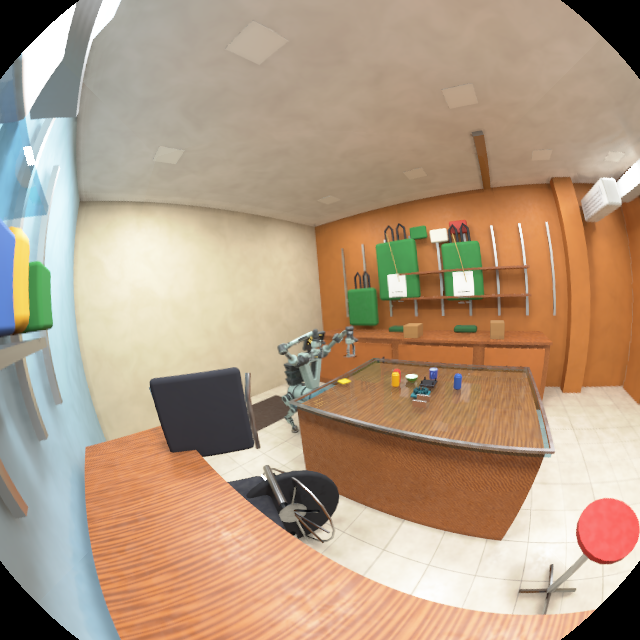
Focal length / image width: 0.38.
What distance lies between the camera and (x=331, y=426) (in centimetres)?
157.8

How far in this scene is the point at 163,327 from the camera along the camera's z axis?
2812 mm

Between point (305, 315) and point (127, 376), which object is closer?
point (127, 376)

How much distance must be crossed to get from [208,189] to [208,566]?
3.563 meters

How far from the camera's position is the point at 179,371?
297.3 cm

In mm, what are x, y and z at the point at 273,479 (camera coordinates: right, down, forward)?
(-246, 843, 1068)

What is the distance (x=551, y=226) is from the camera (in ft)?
7.321

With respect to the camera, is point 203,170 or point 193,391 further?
point 203,170

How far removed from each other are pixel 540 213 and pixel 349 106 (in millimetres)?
3224

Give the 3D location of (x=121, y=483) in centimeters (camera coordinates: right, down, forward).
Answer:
(-93.1, 76.7, 66.8)

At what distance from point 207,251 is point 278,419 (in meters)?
2.671

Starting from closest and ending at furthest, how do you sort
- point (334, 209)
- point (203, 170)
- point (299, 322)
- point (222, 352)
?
1. point (203, 170)
2. point (222, 352)
3. point (334, 209)
4. point (299, 322)

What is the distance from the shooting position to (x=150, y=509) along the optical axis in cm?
57.6

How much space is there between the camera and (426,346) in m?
3.079

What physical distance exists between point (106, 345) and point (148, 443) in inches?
80.17

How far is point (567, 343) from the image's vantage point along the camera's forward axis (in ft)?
7.234

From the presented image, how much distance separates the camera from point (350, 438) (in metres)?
1.481

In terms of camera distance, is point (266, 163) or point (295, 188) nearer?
point (266, 163)

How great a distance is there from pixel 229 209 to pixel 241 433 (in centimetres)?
355.0

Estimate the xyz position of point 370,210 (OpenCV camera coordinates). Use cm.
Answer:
(97.0, -210.4, 424.5)

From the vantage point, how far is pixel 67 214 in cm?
122.2

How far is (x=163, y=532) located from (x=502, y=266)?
13.378 feet

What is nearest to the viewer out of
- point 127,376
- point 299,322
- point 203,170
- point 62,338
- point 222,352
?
point 62,338
